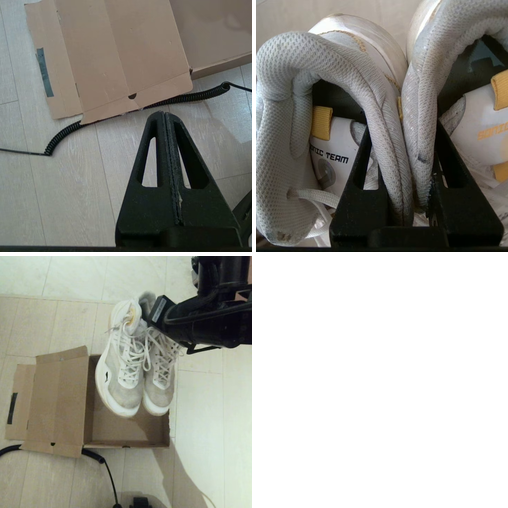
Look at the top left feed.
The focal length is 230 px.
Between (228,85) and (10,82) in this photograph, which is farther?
(10,82)

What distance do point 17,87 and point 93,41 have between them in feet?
0.90

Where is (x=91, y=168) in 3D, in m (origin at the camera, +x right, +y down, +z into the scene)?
(-0.099, 0.121, 0.663)

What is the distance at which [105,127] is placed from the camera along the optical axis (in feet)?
2.16

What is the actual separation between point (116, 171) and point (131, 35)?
364 mm

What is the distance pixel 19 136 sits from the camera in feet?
2.31

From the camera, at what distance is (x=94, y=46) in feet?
2.08

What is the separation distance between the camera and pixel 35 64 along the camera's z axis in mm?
698

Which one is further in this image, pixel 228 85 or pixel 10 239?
pixel 10 239

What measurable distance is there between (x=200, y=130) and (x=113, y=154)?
0.25 m

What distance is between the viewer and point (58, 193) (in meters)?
0.68

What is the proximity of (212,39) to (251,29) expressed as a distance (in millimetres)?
104

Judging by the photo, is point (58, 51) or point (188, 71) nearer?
point (188, 71)

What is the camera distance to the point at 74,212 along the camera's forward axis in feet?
2.19

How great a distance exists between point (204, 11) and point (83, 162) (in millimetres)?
536

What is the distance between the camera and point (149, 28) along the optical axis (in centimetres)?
54.4

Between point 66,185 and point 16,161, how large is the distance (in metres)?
0.17

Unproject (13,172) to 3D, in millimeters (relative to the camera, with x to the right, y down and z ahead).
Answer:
(-334, 138, 707)

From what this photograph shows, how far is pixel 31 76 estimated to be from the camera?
0.70m

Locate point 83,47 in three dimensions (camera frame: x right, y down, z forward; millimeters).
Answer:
(-117, -219, 652)

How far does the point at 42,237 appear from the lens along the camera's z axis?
0.69 metres
